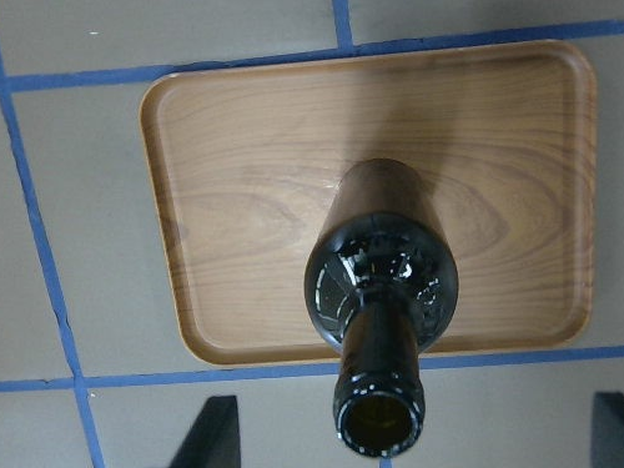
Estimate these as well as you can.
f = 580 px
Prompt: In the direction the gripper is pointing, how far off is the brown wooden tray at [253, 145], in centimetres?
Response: 25.8 cm

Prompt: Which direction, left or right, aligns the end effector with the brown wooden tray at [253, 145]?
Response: left

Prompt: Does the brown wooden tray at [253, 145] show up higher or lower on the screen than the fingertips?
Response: higher

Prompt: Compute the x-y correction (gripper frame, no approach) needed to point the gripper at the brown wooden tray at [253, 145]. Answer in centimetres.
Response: left 9.4 cm / up 6.8 cm

